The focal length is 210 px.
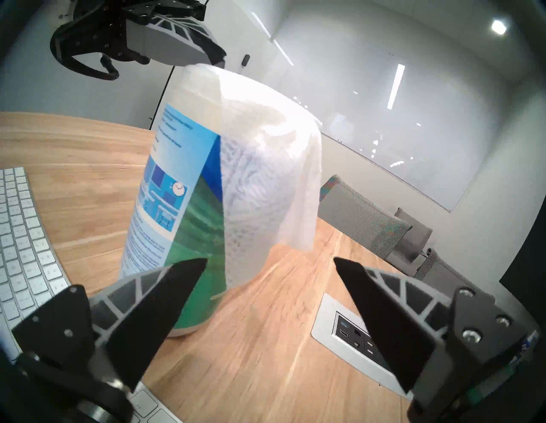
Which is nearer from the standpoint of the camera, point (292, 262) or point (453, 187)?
point (292, 262)

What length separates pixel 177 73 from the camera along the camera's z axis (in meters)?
1.586

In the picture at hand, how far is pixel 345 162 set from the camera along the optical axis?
239.6cm

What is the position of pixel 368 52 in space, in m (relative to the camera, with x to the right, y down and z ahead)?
(1.157, -1.815, 2.149)

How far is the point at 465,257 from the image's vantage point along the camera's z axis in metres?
1.927

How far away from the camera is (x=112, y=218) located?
0.865ft

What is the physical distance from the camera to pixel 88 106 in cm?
135.1

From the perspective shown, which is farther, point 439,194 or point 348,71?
point 348,71

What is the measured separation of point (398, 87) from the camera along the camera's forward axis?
2073 millimetres

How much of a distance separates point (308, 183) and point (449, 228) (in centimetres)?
268.8

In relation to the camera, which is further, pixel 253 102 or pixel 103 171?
pixel 103 171

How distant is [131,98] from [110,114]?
226 mm

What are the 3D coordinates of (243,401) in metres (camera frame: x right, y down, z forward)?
(-0.024, 0.170, 0.152)

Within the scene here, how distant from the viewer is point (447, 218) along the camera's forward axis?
6.558ft

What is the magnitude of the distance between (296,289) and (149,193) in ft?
0.940

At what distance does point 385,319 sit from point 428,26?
10.898 ft

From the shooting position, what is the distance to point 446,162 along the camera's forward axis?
1.959 m

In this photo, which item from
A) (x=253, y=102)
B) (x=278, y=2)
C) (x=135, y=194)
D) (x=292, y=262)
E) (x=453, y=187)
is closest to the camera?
(x=253, y=102)

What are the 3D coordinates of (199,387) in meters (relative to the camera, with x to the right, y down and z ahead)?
(-0.059, 0.151, 0.148)

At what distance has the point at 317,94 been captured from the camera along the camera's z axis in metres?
2.446

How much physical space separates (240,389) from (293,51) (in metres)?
3.229

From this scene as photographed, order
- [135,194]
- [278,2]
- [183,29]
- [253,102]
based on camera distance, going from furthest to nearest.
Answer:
[278,2], [135,194], [183,29], [253,102]

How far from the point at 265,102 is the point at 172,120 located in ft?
0.187
